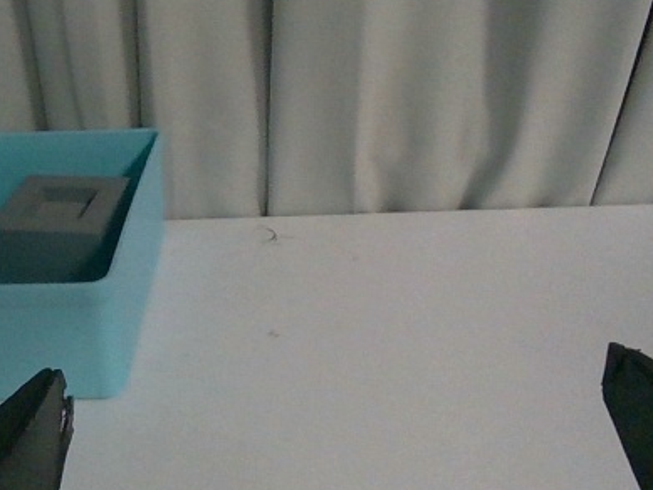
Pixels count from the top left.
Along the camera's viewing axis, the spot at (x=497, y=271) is 0.597 meters out.
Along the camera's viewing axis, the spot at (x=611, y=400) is 0.106 meters out.
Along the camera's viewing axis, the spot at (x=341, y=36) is 0.545 meters out.
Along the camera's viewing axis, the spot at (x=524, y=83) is 0.606 meters out.
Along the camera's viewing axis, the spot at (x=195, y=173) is 0.614 meters out.
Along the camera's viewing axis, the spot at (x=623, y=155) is 0.663 meters out.
